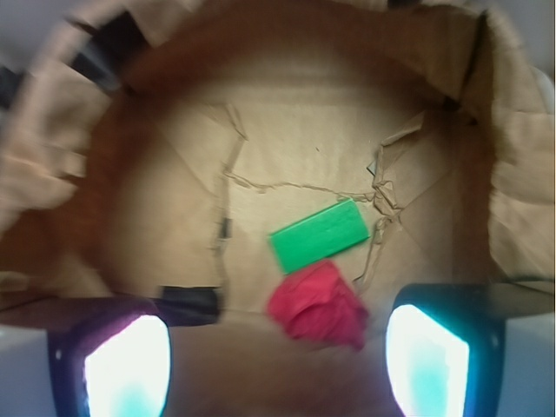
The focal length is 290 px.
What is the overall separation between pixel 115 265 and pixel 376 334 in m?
0.19

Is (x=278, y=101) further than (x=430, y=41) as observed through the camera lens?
Yes

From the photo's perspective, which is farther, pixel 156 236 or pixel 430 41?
pixel 156 236

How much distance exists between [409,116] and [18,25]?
1.051 feet

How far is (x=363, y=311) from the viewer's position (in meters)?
0.18

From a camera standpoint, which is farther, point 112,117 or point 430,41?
point 112,117

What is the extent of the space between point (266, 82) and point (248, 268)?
0.14m

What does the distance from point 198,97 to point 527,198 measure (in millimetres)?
207

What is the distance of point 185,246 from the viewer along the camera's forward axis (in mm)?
207

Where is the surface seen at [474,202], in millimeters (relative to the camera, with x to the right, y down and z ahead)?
(135, -6, 176)

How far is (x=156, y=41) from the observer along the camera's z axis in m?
0.15

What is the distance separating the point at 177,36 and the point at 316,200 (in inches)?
5.27

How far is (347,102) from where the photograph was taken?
8.01 inches

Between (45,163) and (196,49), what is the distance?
5.06 inches

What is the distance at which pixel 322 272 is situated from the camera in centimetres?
18.0

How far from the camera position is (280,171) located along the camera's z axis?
0.21m

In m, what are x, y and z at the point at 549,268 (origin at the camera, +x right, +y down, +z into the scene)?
(0.100, 0.020, 0.089)

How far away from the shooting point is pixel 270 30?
0.625 ft

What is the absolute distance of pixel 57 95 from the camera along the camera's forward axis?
0.411 feet

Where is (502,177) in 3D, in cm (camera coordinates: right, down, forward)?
(9.1, -1.3, 10.3)

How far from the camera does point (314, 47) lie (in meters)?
0.20
